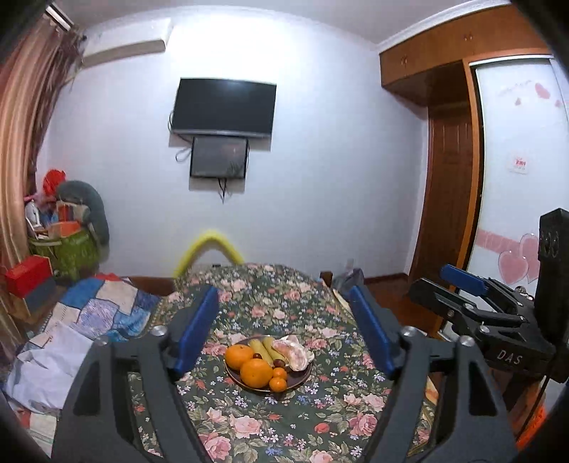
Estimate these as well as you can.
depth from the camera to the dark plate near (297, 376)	0.39 m
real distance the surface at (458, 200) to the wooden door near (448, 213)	0.18 m
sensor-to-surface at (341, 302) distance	0.84 m
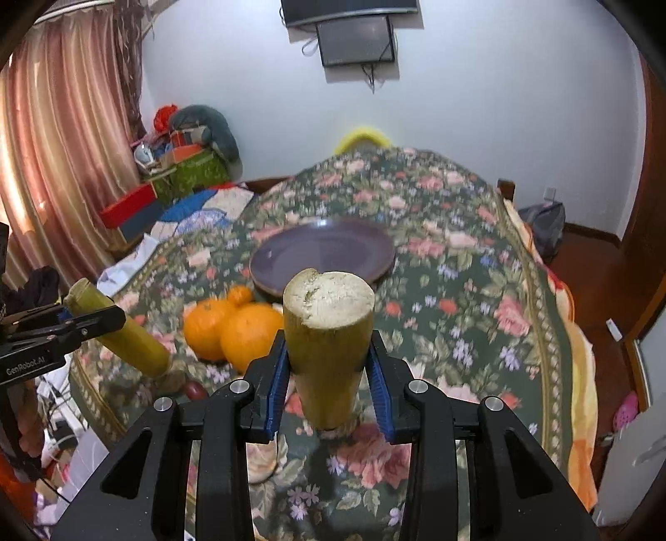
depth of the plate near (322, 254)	0.36 m
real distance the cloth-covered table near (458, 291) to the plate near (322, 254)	0.19 m
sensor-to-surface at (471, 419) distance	0.06 m
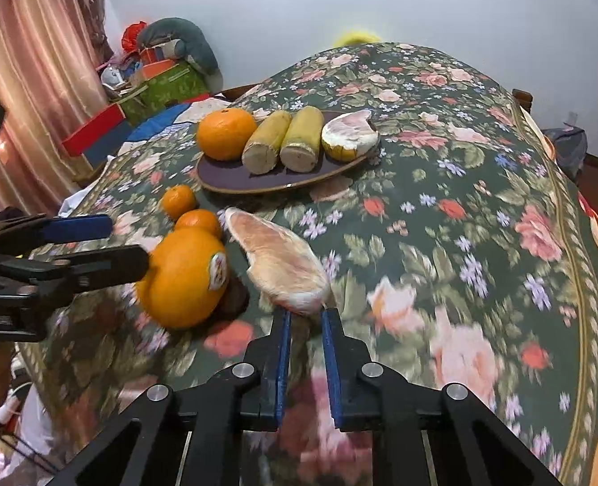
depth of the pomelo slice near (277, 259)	0.14 m
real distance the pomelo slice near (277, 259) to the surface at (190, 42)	1.74 m
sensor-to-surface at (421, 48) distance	0.49 m
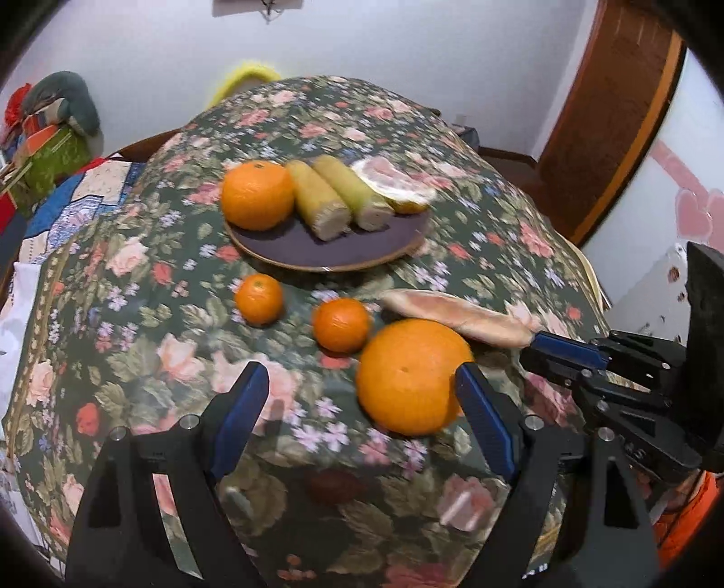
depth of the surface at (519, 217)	0.33 m
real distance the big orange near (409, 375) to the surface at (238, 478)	0.11 m
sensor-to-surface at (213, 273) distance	0.19 m
